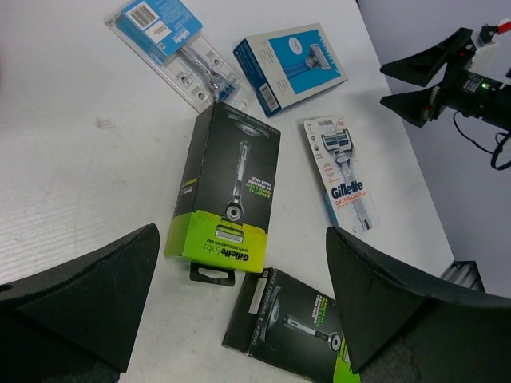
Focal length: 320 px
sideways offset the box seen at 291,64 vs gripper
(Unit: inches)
Close to 2.3 inches right.
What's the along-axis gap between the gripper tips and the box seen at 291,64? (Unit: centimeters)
Roughly 37.7 centimeters ahead of the tips.
